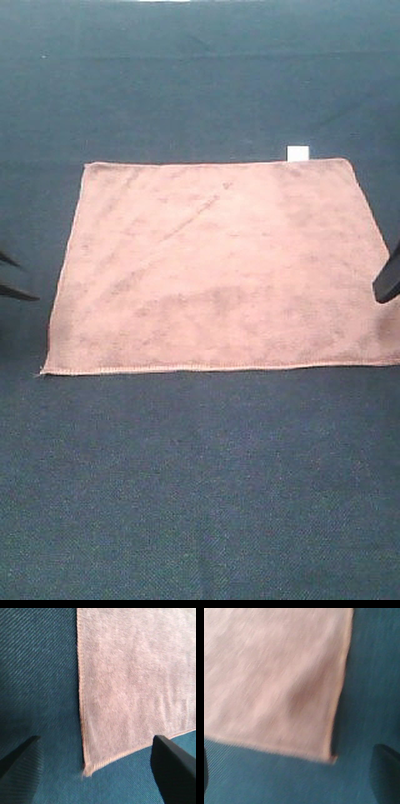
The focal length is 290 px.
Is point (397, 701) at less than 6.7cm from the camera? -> No
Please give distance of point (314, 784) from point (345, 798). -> 1.8cm
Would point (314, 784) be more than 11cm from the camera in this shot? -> Yes
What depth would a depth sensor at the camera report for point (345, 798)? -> 15.4cm
